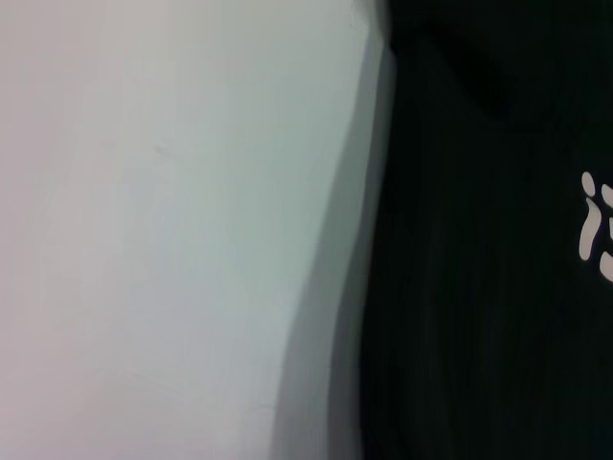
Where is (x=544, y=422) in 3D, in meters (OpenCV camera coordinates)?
(0.103, 0.080, 0.250)

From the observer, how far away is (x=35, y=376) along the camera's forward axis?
0.133m

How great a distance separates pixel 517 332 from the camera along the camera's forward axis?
0.245 m

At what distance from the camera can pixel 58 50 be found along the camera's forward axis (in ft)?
0.477

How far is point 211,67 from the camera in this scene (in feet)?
0.569

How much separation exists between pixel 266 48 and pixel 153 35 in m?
0.039

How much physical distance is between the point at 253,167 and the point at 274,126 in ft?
0.055

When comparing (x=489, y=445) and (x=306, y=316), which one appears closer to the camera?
(x=306, y=316)

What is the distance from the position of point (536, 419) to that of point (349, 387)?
103 mm

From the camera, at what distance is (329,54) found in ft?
0.672

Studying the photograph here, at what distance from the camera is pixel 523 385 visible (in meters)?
0.243

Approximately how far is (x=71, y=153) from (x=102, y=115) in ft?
0.045

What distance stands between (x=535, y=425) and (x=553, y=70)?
0.170 meters

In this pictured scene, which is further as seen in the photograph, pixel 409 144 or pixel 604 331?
pixel 604 331

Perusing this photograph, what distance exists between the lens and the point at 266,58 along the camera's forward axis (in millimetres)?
187

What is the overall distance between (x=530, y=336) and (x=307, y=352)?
0.387ft

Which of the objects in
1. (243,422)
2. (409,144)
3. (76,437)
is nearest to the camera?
(76,437)

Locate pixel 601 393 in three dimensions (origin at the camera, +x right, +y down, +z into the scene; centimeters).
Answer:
(14.4, 7.7, 28.3)

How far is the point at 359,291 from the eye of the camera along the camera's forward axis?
0.654 ft

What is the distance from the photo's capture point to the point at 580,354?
0.275m

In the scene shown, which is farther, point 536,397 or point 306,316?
point 536,397

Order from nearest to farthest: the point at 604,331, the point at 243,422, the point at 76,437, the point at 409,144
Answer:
the point at 76,437 → the point at 243,422 → the point at 409,144 → the point at 604,331

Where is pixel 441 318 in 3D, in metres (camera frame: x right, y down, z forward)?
(0.052, 0.031, 0.214)
